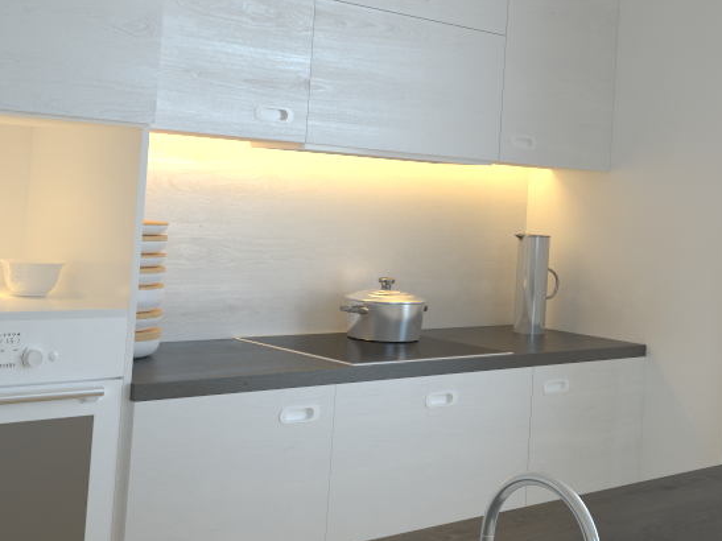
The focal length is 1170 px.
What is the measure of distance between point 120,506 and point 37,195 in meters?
0.86

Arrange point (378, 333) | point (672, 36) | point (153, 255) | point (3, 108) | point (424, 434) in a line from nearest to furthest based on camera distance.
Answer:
point (3, 108)
point (153, 255)
point (424, 434)
point (378, 333)
point (672, 36)

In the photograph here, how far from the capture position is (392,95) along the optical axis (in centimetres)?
348

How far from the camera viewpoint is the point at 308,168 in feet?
12.4

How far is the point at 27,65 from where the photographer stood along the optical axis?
2522 millimetres

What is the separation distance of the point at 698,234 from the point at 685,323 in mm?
309

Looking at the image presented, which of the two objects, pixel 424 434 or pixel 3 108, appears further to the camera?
pixel 424 434

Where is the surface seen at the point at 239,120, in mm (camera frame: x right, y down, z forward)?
(-325, -401, 3130)

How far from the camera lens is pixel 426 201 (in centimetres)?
415

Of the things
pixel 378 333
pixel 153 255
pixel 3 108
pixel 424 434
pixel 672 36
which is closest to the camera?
pixel 3 108

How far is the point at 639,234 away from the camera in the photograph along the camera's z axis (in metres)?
4.10

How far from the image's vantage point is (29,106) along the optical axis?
2.54 meters

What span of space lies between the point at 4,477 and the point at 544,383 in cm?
175

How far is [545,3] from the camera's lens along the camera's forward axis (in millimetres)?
3893

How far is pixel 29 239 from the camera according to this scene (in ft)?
10.4

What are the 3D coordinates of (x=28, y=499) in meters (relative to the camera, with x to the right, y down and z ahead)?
(-0.72, 0.49, 2.66)

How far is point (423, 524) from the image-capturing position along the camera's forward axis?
3.44 m

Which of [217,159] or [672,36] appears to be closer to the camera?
[217,159]

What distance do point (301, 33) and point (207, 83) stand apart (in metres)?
0.34

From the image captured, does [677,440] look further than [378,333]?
Yes

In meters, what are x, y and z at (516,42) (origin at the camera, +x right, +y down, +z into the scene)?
(0.52, -0.76, 3.81)

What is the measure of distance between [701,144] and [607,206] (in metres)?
0.45

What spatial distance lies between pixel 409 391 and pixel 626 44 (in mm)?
1616
